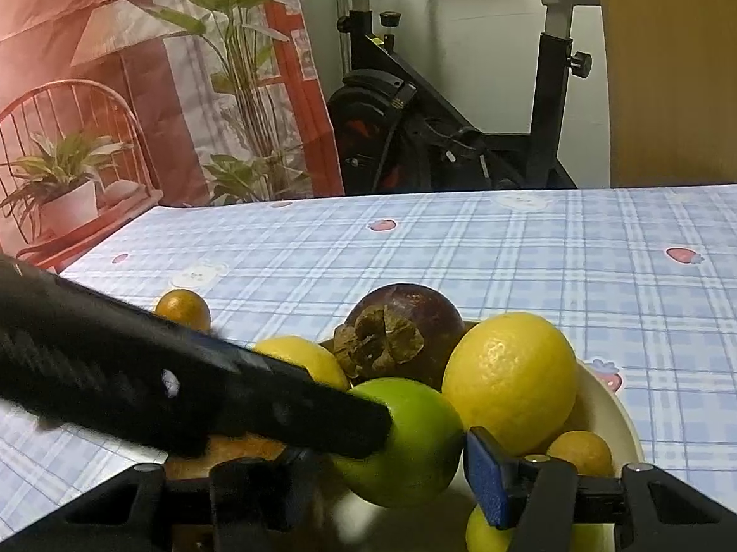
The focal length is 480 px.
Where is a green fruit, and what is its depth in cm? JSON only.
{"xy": [416, 465], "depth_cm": 12.7}
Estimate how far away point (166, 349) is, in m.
0.087
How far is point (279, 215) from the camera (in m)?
0.507
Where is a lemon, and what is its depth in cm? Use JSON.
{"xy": [511, 372], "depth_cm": 16.9}
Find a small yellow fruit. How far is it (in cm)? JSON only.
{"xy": [180, 306], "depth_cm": 29.7}
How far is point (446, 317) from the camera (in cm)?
20.1
